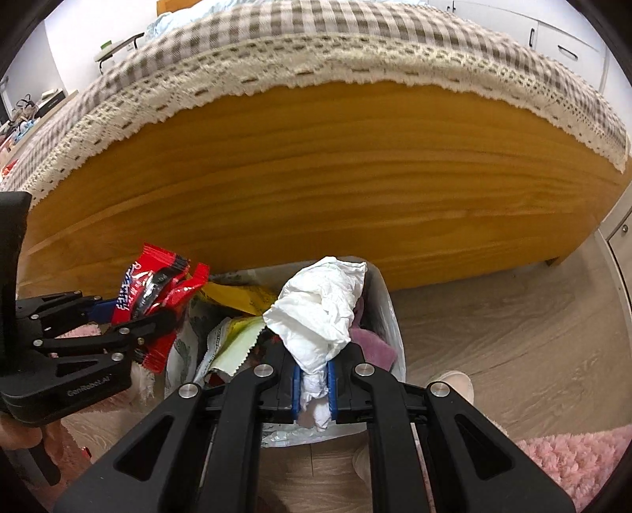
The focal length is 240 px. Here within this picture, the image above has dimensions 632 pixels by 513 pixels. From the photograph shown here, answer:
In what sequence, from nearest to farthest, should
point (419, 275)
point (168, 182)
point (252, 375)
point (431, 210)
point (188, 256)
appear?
point (252, 375) < point (168, 182) < point (431, 210) < point (188, 256) < point (419, 275)

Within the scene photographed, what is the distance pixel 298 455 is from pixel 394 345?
0.294m

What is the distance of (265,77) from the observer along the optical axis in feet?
0.358

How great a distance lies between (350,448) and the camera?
1.068 feet

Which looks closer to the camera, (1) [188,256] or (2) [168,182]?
(2) [168,182]

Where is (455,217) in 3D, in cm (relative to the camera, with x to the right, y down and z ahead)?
(15.5, -4.9, 23.3)

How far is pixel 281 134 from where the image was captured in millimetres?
145

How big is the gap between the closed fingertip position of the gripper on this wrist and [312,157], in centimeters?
11.6

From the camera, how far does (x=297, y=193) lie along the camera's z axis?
0.636ft

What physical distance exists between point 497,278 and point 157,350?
622 mm

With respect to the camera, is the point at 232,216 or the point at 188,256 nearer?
the point at 232,216

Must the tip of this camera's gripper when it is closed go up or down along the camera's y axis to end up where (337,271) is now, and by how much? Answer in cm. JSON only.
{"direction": "up", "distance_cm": 3.2}

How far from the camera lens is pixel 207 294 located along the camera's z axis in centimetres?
26.1

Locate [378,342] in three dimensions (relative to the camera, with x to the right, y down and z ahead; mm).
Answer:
(65, 83, 234)

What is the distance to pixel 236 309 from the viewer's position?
269mm

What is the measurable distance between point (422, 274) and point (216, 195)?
30.6 centimetres

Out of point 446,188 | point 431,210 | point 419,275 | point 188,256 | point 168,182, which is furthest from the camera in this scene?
point 419,275

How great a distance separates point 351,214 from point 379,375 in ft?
0.558

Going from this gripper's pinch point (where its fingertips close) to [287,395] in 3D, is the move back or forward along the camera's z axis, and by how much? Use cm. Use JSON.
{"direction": "back", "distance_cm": 6.0}

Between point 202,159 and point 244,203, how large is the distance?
0.184 ft

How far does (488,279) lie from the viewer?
1.473ft

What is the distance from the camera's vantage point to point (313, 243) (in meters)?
0.257

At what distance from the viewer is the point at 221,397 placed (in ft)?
0.226

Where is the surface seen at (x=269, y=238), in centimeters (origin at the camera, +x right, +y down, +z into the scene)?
(-4.5, -2.3, 24.3)

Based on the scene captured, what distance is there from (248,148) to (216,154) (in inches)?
0.94

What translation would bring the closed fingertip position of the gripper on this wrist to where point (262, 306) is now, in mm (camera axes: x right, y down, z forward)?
(-63, 18, 155)

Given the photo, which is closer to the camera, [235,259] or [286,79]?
[286,79]
